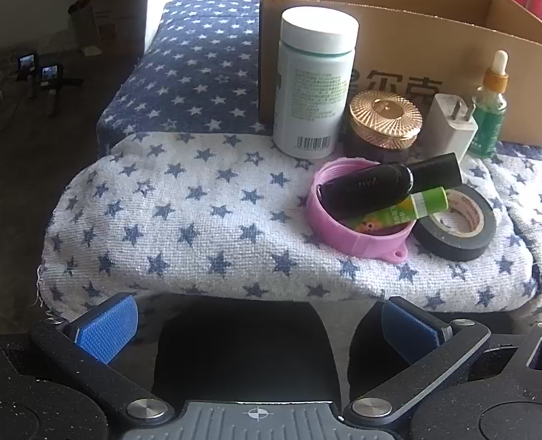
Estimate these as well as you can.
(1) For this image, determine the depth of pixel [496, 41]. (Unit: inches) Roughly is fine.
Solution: around 9 in
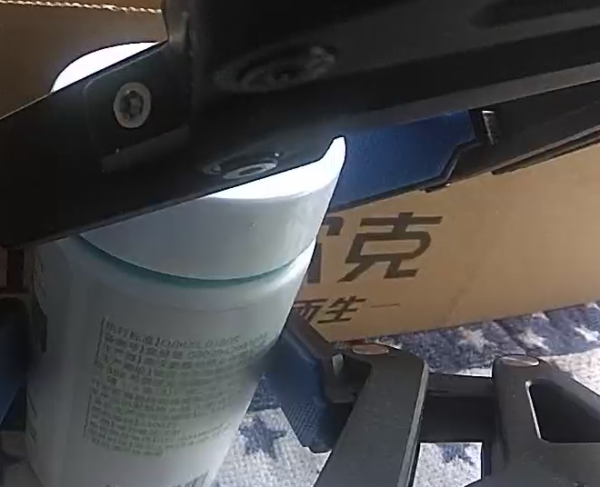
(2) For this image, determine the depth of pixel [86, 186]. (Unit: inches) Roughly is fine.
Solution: around 3 in
